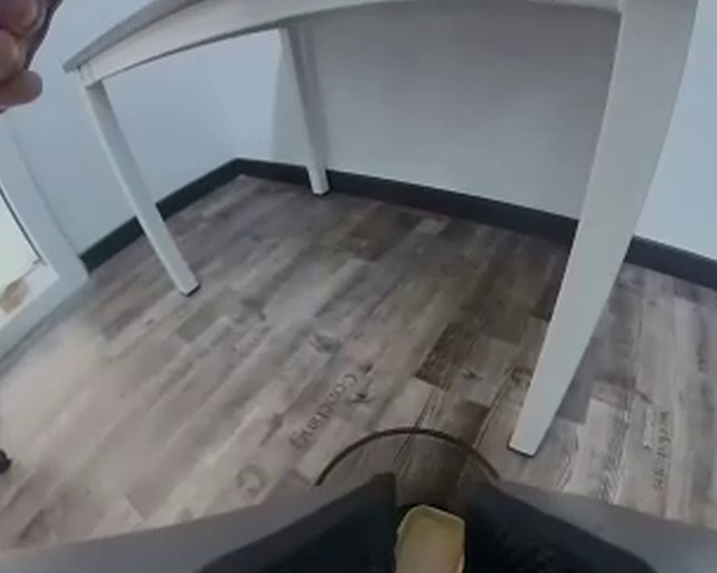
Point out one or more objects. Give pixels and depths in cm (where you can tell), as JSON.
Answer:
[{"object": "container", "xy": [428, 562], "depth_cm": 52.8}, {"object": "bin", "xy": [362, 460]}]

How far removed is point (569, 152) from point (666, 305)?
57.4 cm

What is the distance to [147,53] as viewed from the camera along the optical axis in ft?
1.752

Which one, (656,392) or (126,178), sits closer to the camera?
(656,392)

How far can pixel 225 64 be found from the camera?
1.611m

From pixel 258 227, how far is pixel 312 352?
778 mm

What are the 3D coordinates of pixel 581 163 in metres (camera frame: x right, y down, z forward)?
(0.681, -0.395, 0.947)

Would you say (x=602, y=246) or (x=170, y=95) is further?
(x=170, y=95)

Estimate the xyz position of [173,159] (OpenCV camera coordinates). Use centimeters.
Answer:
(-92.6, -62.3, 167.6)

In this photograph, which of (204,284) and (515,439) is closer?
(515,439)

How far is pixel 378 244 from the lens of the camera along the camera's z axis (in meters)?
1.311

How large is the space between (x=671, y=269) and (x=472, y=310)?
72.8cm

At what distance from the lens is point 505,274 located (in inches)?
42.24

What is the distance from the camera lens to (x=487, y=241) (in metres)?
1.222

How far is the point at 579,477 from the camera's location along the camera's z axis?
576 mm

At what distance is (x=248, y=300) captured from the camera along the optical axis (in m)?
1.175

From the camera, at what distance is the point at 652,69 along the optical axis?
18.2 cm

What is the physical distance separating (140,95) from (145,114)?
8.7cm
